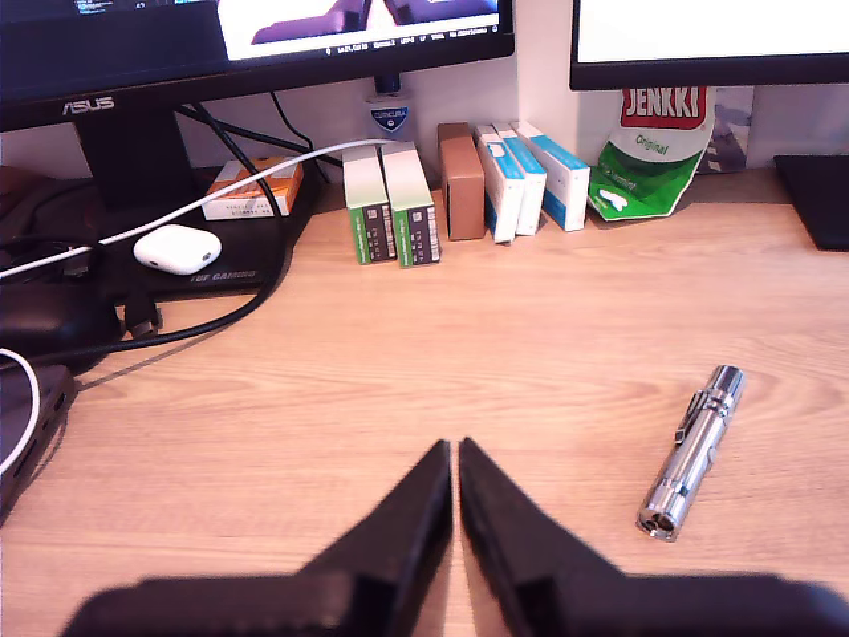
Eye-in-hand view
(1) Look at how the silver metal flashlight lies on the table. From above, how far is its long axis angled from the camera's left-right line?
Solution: Roughly 54 deg.
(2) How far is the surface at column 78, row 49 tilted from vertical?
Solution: Roughly 1 deg.
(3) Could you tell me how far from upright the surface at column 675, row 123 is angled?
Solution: Roughly 3 deg.
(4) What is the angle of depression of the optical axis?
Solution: Roughly 33 deg.
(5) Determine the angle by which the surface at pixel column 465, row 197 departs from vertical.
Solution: Roughly 0 deg.
